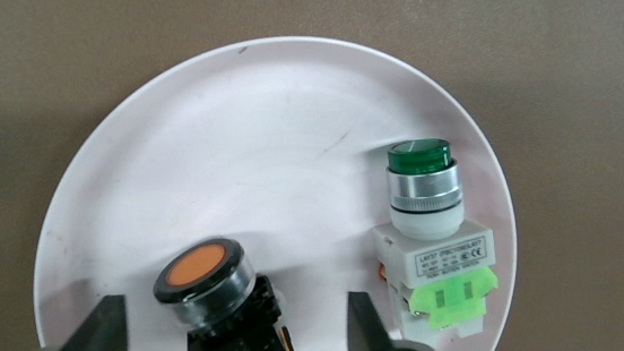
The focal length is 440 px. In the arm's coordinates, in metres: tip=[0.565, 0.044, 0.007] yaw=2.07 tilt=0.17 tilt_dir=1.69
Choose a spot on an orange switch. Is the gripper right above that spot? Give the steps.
Orange switch: pixel (223, 306)
Going straight down, the gripper lands at: (238, 308)
Error right in the picture: about -0.006 m
Error up in the picture: about 0.009 m
Picture right, in the arm's axes = (cos(yaw), sin(yaw)) = (cos(2.07), sin(2.07)) = (-0.479, 0.878)
Picture up, in the arm's axes = (-sin(yaw), cos(yaw)) = (-0.878, -0.479)
Move = error right * picture right + error up * picture up = -0.006 * (-0.479, 0.878) + 0.009 * (-0.878, -0.479) = (-0.005, -0.010) m
New position = tip + move = (0.565, 0.044) + (-0.005, -0.010) = (0.560, 0.034) m
Length of the move = sqrt((-0.005)^2 + (-0.010)^2) = 0.011 m
Lined up (within 0.02 m)? 0.011 < 0.02, so yes
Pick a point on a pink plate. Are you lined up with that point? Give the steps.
Pink plate: pixel (241, 127)
Going straight down, the gripper lands at: (238, 308)
Error right in the picture: about 0.005 m
Error up in the picture: about 0.067 m
Picture right, in the arm's axes = (cos(yaw), sin(yaw)) = (cos(2.07), sin(2.07)) = (-0.479, 0.878)
Picture up, in the arm's axes = (-sin(yaw), cos(yaw)) = (-0.878, -0.479)
Move = error right * picture right + error up * picture up = 0.005 * (-0.479, 0.878) + 0.067 * (-0.878, -0.479) = (-0.061, -0.028) m
New position = tip + move = (0.565, 0.044) + (-0.061, -0.028) = (0.504, 0.016) m
Length of the move = sqrt((-0.061)^2 + (-0.028)^2) = 0.067 m
Lined up (within 0.02 m)? 0.067 >= 0.02, so no
